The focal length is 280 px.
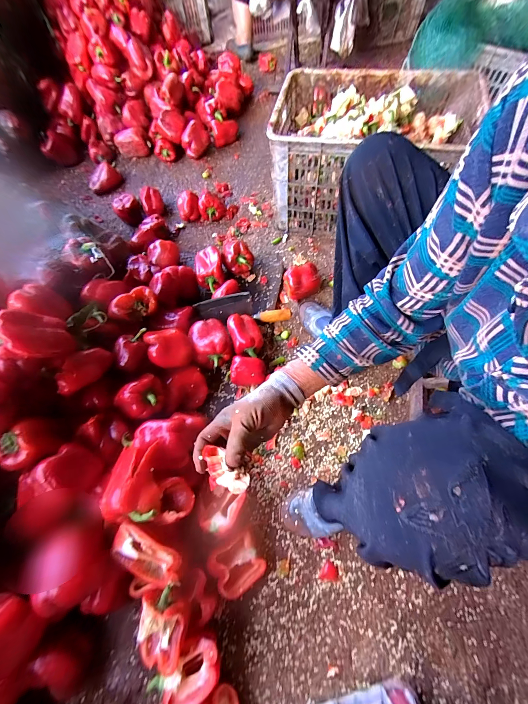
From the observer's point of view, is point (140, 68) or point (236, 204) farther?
point (140, 68)

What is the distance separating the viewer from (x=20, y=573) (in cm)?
52.0

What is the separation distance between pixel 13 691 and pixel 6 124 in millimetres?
1650

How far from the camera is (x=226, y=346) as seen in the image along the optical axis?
0.68 meters

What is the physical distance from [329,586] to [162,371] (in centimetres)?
56.0

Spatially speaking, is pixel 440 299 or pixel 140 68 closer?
pixel 440 299

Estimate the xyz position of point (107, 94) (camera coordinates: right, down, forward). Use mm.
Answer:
(-652, -1075, 1177)

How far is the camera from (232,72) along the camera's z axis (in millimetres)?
1256

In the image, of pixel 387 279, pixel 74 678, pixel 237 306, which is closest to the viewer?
pixel 387 279

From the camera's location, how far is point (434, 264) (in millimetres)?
280

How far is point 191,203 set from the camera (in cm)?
97.3

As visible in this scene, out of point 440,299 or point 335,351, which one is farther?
point 335,351

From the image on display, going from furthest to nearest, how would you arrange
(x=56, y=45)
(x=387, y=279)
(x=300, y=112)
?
(x=56, y=45)
(x=300, y=112)
(x=387, y=279)

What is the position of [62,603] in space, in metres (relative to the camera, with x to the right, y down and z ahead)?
(-0.305, 0.382, 0.428)

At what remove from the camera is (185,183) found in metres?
1.13

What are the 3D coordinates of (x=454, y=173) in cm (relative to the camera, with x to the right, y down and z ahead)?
(16.1, -15.1, 23.8)

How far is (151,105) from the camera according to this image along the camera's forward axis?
4.052ft

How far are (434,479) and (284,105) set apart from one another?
968 millimetres

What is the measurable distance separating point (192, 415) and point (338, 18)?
152.9 centimetres

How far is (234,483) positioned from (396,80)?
1.10 meters

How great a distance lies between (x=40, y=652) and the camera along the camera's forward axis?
0.45 m

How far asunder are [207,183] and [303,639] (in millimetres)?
1362

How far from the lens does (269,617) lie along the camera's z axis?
52.7 centimetres
